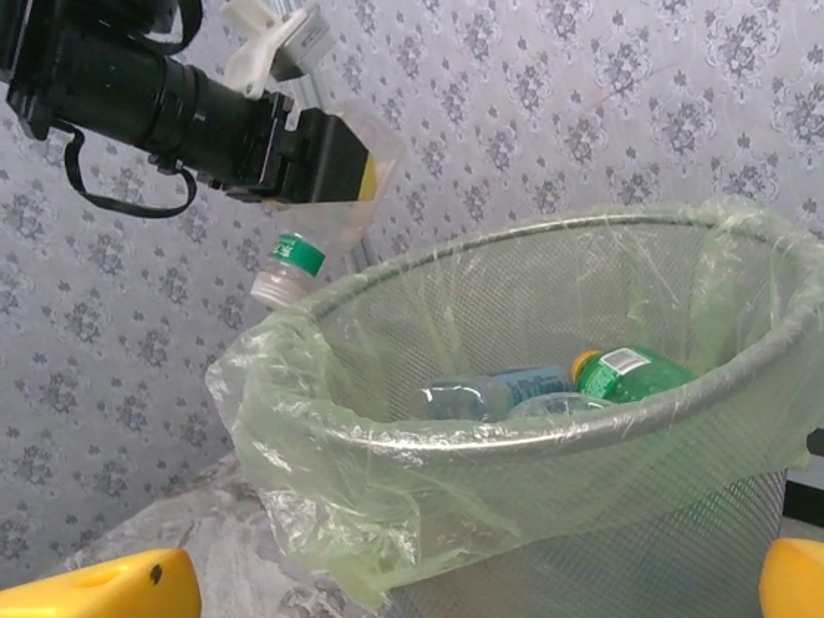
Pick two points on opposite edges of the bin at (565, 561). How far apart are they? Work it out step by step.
Physical span ≈ 23.9 cm
Edge pixels: (239, 455), (802, 455)
Span in the image = 802 − 239 = 563 px
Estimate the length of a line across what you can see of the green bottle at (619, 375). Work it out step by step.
Physical span ≈ 6.3 cm
Edge pixels: (574, 380), (684, 368)
Span in the image = √((684 − 574)² + (380 − 368)²) = 111 px
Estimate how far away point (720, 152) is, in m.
0.56
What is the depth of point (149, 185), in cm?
71.9
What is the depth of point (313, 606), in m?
0.51
